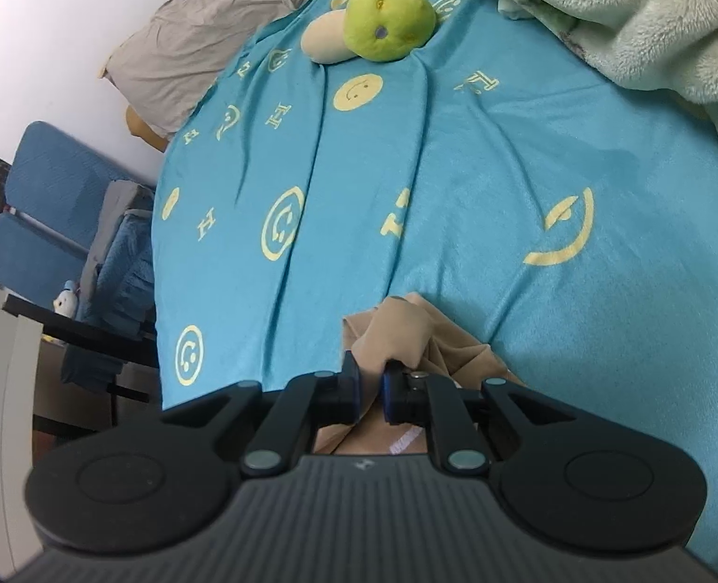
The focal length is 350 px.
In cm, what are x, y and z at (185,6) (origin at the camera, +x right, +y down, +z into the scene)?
(-50.2, -80.0, 65.0)

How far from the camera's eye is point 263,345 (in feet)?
1.01

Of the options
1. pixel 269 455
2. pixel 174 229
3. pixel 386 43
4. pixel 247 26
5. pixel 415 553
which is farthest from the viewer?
pixel 247 26

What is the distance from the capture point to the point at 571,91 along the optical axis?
224mm

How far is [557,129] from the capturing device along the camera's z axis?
0.23 m

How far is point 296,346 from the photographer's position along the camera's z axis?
28.8 cm

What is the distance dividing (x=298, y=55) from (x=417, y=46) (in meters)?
0.28

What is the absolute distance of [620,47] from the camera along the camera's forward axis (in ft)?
0.44

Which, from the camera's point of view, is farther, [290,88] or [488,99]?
[290,88]

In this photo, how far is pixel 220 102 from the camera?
67.5 centimetres

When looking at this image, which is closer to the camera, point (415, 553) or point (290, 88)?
point (415, 553)

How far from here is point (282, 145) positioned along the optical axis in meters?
0.42

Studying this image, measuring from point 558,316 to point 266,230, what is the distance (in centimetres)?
30.1

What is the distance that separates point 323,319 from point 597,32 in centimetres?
32.3

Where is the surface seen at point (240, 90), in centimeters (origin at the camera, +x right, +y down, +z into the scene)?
(-24.1, -40.2, 59.3)

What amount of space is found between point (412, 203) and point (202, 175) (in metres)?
0.47

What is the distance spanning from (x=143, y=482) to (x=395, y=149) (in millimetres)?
308

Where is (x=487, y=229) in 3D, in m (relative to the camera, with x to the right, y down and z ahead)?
(0.085, -0.041, 0.220)

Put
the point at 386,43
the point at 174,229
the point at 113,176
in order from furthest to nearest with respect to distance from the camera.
the point at 113,176 → the point at 174,229 → the point at 386,43

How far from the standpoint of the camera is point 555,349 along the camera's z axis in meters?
0.17

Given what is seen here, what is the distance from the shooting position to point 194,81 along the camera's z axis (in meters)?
0.76

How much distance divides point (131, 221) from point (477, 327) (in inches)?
39.92

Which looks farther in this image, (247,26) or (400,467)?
(247,26)
